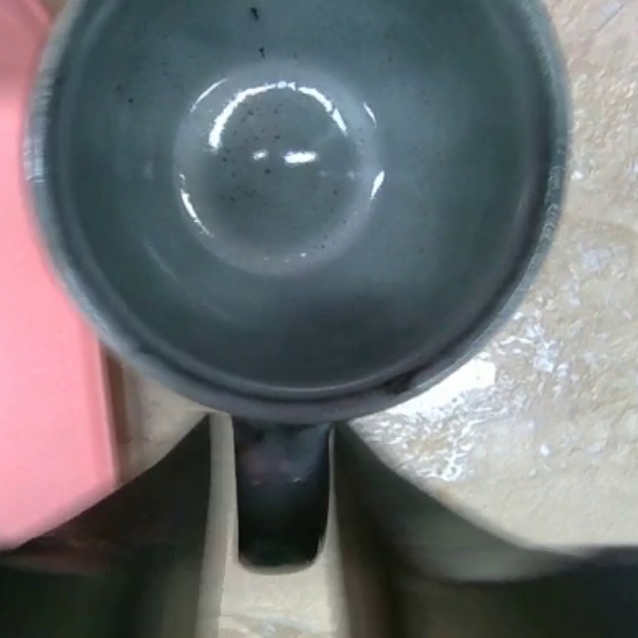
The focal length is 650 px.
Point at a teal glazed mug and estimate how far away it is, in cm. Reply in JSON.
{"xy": [295, 148], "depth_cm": 12.7}
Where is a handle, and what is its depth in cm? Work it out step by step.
Pixel: (282, 457)
Edge pixels: (237, 493), (327, 496)
Size in the image = sqrt((327 - 237)^2 + (496 - 493)^2) = 90 px
True size ≈ 1.7 cm
Depth = focal length * true size / size in the image = 650 * 1.7 / 90 = 12.3 cm
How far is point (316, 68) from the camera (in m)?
0.120
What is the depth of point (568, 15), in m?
0.170
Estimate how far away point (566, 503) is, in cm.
20.8
